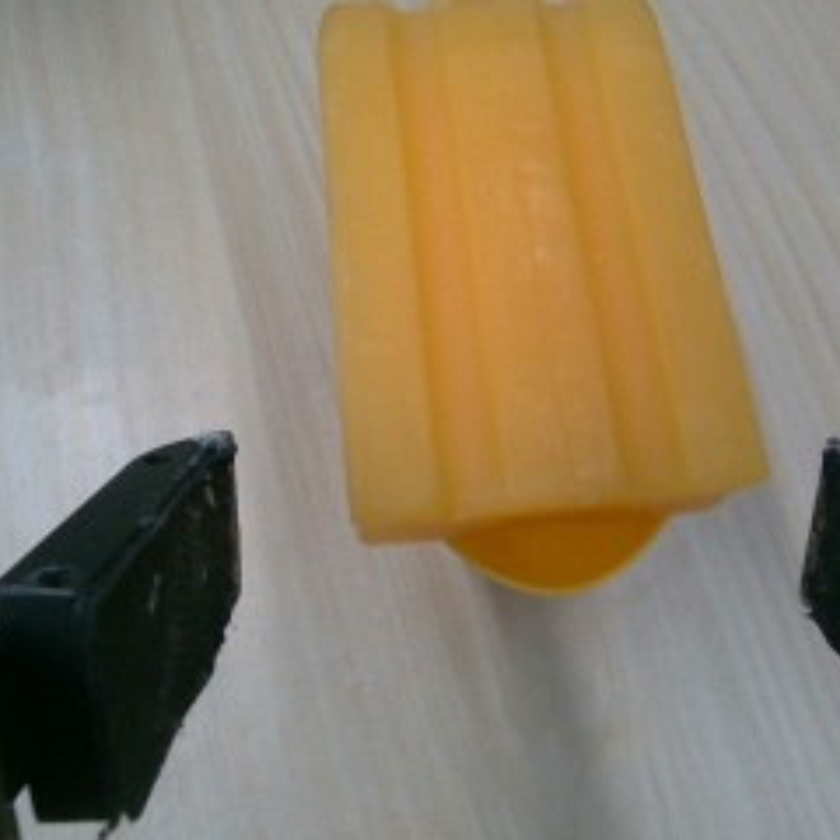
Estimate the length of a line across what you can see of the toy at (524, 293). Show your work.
True span ~ 6.9 cm
Edge pixels: (338, 308), (719, 278)
Span in the image = sqrt((719 - 338)**2 + (308 - 278)**2) = 382 px
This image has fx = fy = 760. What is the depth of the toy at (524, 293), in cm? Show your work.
Distance from the camera = focal length * true span / span in the image = 760 * 6.9 / 382 = 13.7 cm
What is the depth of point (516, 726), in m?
0.193
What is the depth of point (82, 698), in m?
0.063
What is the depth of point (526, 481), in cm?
12.5
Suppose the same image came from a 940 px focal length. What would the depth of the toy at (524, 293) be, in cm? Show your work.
Distance from the camera = focal length * true span / span in the image = 940 * 6.9 / 382 = 17.0 cm
